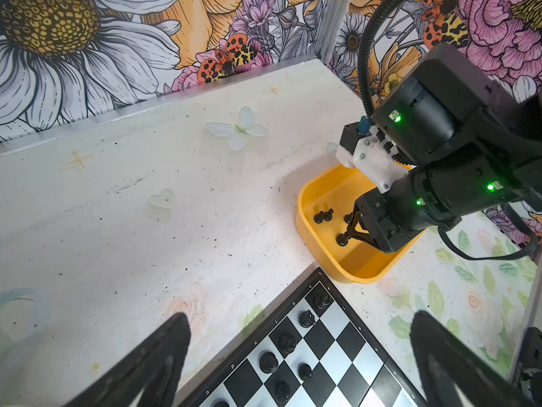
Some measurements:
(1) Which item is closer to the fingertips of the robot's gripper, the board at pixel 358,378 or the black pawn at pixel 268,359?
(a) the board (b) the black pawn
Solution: b
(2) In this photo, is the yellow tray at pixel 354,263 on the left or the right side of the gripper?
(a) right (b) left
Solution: a
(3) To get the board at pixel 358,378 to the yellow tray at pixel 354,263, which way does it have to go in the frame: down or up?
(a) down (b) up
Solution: b
